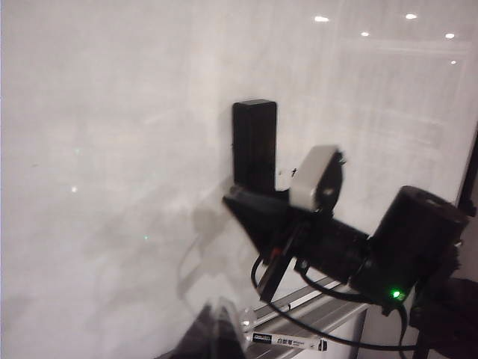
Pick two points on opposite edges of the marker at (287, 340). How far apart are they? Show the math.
Actual size ~ 11.4 cm
Endpoints: (252, 337), (326, 345)
Size in the image = sqrt((326 - 252)**2 + (345 - 337)**2) = 74 px
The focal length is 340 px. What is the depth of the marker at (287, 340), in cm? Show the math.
Distance from the camera = focal length * actual size / size in the image = 340 * 11.4 / 74 = 52.4 cm
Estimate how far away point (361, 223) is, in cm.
68.5
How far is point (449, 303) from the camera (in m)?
0.295
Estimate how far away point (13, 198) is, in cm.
28.4
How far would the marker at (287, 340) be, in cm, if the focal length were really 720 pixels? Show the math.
Distance from the camera = focal length * actual size / size in the image = 720 * 11.4 / 74 = 110.9 cm
